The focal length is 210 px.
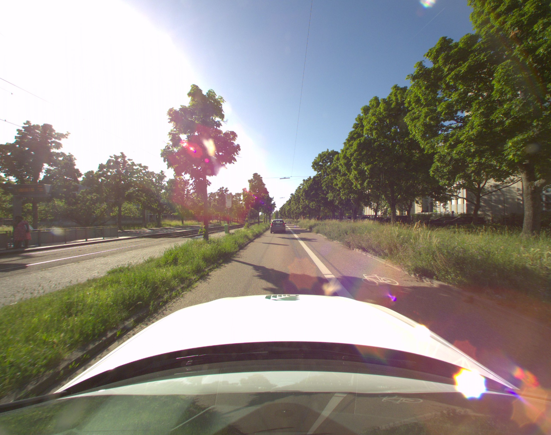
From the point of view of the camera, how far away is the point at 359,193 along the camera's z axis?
28488 millimetres

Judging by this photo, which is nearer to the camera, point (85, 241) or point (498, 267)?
point (498, 267)

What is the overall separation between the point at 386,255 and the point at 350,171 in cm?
1607

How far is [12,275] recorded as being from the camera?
5.87 meters

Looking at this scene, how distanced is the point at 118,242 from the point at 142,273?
13.4m

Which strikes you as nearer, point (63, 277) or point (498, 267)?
point (498, 267)

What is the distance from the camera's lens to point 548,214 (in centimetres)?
2388

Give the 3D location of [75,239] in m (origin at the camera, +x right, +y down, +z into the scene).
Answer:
(-14.13, 1.57, 14.27)

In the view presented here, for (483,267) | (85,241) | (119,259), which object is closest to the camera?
(483,267)

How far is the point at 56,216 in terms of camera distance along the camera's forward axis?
97.7 ft

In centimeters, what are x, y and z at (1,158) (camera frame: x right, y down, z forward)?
(-2826, -574, 2094)

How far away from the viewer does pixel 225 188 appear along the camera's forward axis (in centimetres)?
4960

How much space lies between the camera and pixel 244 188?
65.4ft

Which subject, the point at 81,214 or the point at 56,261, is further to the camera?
the point at 81,214

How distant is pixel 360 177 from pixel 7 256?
2280cm

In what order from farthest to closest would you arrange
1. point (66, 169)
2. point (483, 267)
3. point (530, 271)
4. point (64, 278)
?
point (66, 169) > point (64, 278) > point (483, 267) > point (530, 271)

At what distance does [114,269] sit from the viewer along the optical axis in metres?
5.61

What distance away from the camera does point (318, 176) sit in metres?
42.5

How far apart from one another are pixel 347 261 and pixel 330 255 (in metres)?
1.10

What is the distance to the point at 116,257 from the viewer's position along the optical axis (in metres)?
7.66

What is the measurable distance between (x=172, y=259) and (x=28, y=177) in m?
28.1

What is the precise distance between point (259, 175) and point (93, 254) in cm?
2427

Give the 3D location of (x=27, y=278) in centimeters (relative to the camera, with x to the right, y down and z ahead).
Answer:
(-601, 148, 492)
